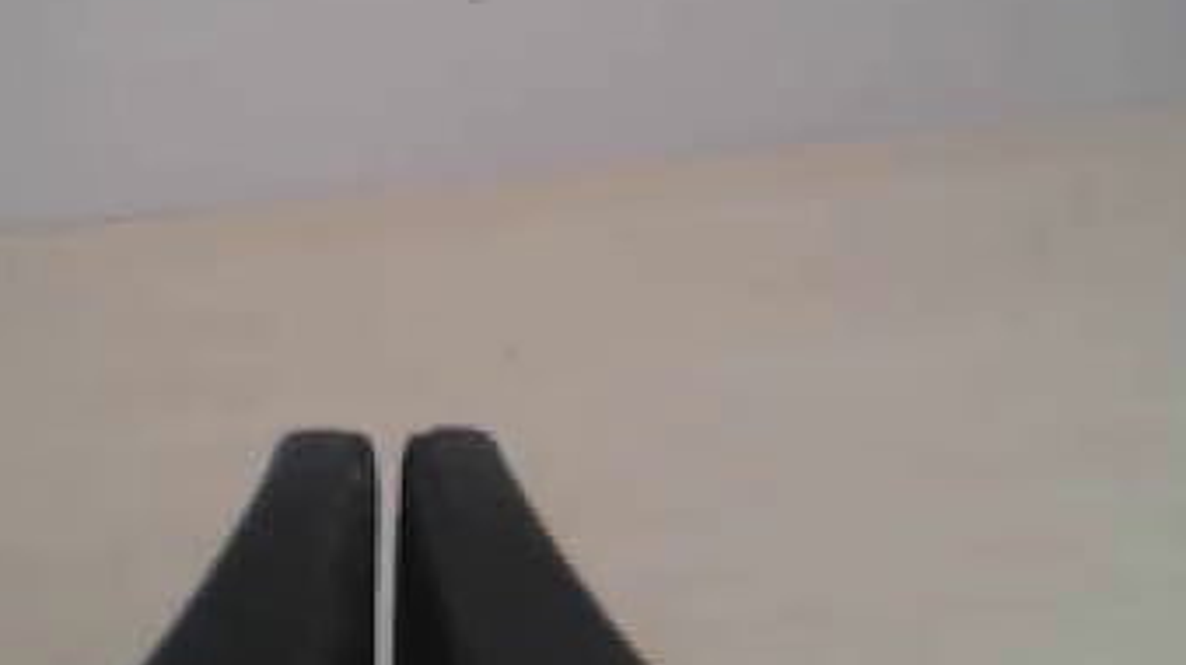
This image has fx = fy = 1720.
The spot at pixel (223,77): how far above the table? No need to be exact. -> 0.06 metres
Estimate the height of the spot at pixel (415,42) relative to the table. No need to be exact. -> 0.07 metres
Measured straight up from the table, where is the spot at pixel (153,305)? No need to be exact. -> 0.00 metres
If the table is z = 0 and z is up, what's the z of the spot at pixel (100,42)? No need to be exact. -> 0.08 metres
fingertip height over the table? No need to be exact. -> 0.23 metres
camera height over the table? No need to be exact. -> 0.30 metres
